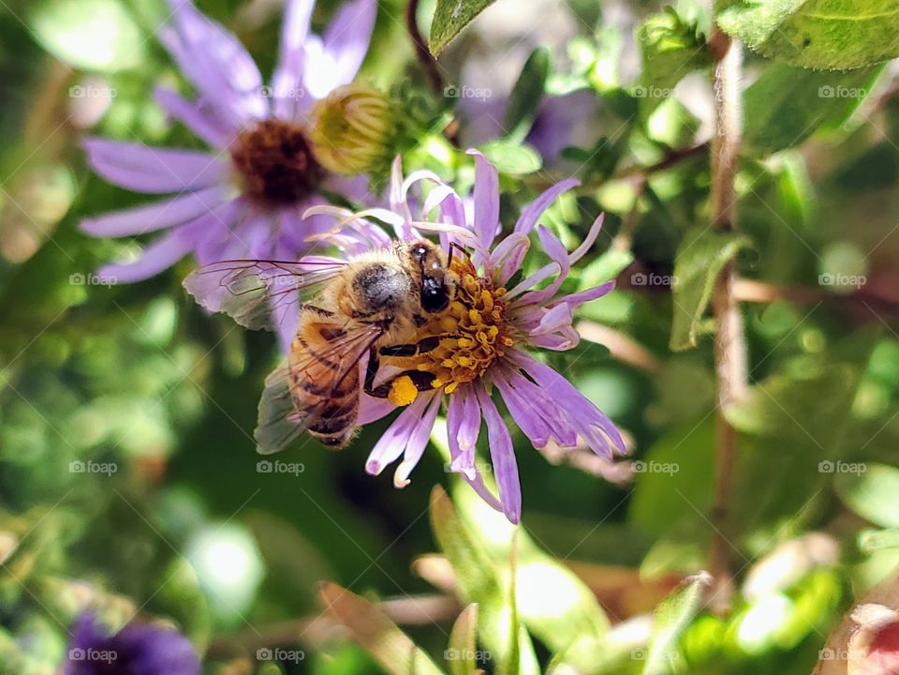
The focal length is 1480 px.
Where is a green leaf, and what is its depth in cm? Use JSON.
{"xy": [536, 577], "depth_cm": 10.6}
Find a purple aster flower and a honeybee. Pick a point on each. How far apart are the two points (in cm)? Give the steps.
Purple aster flower: at (490, 339), depth ≈ 9.9 cm
Honeybee: at (331, 329), depth ≈ 9.7 cm
Offset in the image plane ≈ 1.0 cm
Depth offset = 9.9 - 9.7 = 0.2 cm
Total distance = √(offset in the image plane² + depth offset²) = √(1.0² + 0.2²) = 1.0 cm
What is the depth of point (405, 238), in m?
0.100
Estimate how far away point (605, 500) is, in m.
0.127
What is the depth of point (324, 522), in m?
0.135
